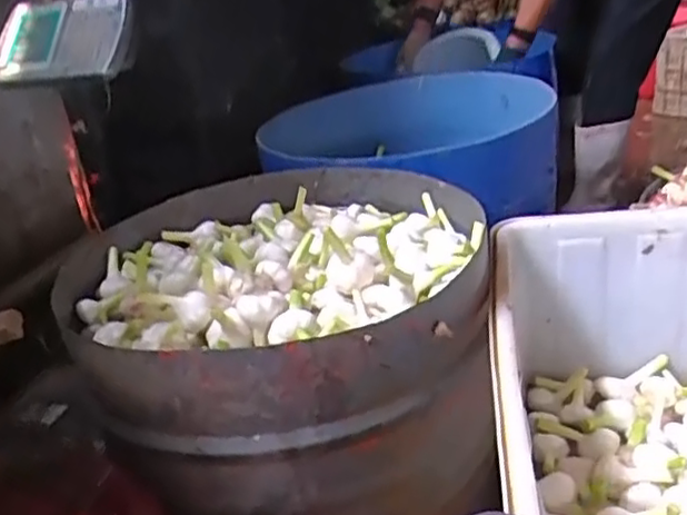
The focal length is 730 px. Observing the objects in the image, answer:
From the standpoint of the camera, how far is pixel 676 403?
1089mm

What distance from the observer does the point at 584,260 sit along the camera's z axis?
3.593 feet

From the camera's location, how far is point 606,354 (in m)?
1.17

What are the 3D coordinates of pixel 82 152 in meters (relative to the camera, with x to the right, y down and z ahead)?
(-0.455, -0.181, 1.292)

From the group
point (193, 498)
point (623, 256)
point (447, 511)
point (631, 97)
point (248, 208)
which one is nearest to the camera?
point (193, 498)

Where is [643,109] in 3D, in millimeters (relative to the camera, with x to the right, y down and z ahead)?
(844, -415, 2065)

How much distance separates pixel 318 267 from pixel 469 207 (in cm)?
23.5

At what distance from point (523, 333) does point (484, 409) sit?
290 mm

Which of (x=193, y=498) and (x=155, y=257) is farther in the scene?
(x=155, y=257)

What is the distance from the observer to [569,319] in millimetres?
1156

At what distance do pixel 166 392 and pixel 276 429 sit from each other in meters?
0.13

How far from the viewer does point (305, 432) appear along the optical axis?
784 mm

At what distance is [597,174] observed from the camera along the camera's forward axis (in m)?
1.80

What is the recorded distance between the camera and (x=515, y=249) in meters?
1.09

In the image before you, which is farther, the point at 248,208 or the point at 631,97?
the point at 631,97

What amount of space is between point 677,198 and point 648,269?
316 mm

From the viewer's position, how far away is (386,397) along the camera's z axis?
82.5 centimetres

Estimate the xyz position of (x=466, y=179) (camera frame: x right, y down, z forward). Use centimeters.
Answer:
(22.8, -14.4, 135.8)

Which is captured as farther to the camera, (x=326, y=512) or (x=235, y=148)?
(x=235, y=148)

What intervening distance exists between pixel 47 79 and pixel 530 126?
787 mm

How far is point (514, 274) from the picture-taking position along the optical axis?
112.2 centimetres

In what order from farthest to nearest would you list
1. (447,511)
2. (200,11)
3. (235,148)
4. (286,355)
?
1. (235,148)
2. (200,11)
3. (447,511)
4. (286,355)

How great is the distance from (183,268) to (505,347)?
46.5 cm
